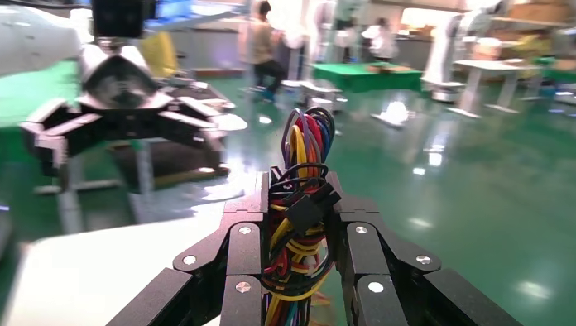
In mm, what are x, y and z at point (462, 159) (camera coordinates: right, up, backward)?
(1636, 31, -3460)

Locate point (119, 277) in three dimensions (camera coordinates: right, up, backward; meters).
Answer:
(-0.404, -0.275, -0.834)

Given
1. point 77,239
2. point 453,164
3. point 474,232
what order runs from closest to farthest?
point 77,239, point 474,232, point 453,164

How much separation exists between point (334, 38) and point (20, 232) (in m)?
3.307

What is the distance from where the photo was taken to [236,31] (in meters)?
5.080

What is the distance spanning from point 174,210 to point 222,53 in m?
3.931

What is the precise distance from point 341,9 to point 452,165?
1.916 meters

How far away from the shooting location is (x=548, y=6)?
4737 millimetres

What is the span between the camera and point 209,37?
4970mm

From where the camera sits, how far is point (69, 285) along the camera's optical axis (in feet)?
2.604

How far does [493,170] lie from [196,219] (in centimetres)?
304.2

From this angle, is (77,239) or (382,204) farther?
(382,204)

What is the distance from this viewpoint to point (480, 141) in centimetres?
396.1

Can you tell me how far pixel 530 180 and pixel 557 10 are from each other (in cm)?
289.0

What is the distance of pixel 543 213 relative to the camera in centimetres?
262.2

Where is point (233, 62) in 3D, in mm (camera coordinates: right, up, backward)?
(-789, 1446, -5251)

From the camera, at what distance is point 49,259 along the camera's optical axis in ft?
2.833

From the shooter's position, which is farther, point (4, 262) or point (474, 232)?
point (474, 232)

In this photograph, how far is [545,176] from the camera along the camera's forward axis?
324.1cm

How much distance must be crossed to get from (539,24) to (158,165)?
5.196 m

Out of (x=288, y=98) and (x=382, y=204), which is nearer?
(x=382, y=204)

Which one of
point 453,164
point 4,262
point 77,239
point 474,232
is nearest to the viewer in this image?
point 77,239

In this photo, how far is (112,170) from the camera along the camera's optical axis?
2.520 metres
